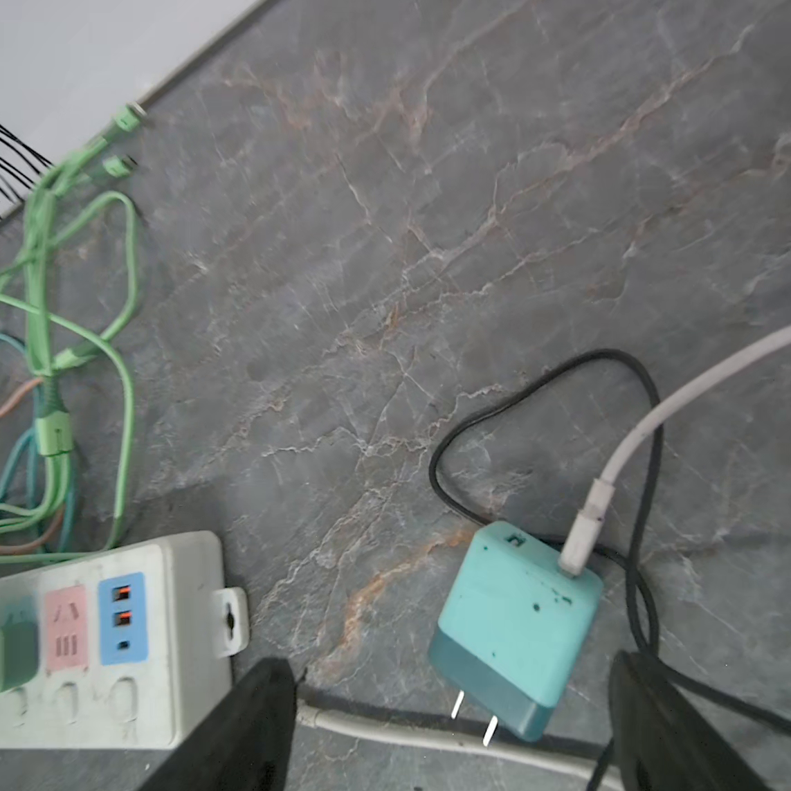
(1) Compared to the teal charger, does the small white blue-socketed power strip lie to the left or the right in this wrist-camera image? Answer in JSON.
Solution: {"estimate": "left"}
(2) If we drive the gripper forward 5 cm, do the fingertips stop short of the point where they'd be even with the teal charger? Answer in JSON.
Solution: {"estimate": false}
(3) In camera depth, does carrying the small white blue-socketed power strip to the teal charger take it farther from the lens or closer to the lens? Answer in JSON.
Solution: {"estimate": "closer"}
